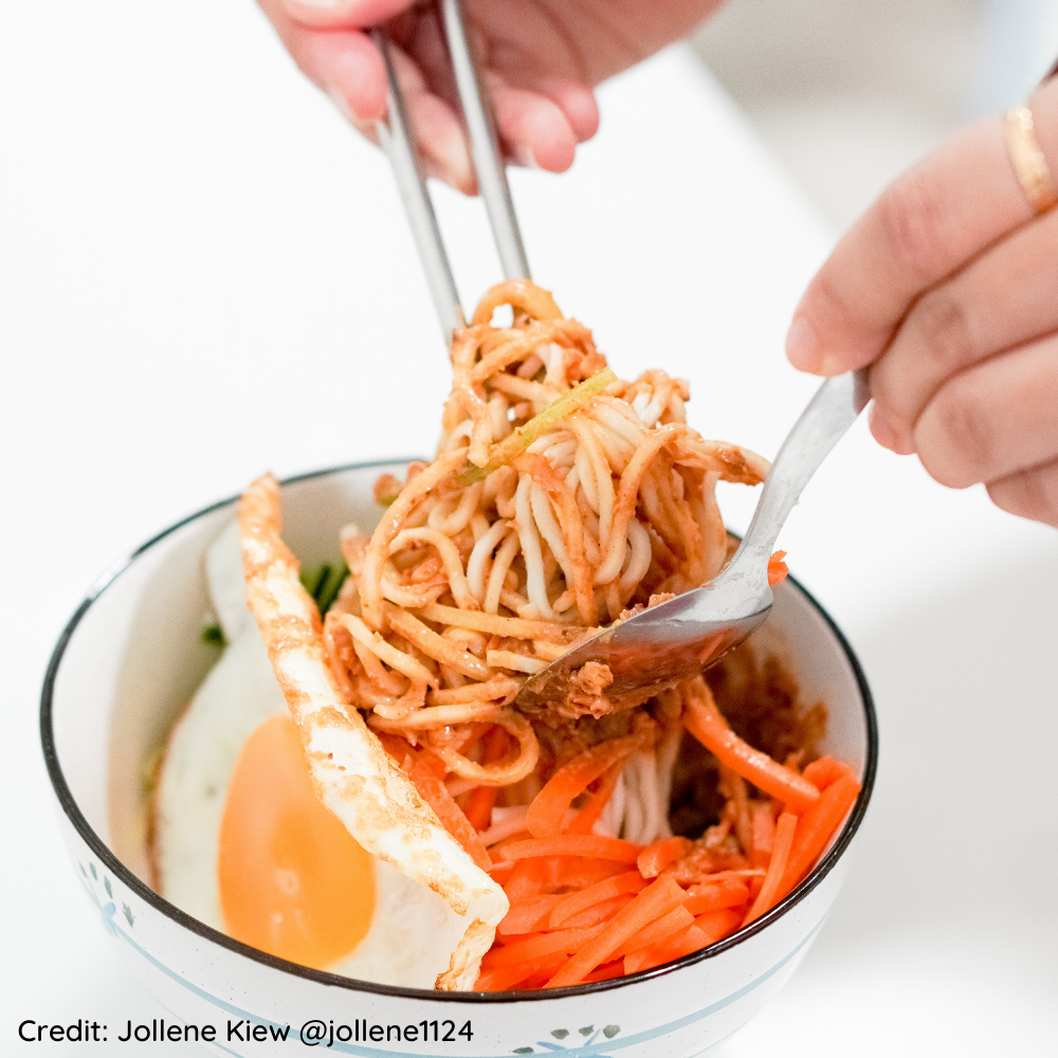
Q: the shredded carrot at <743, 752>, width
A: About 0.2 in
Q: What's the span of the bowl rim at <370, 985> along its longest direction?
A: About 5.3 in
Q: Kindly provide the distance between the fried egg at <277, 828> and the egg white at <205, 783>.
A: About 1.0 in
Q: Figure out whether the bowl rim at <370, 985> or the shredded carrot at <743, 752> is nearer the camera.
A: The bowl rim
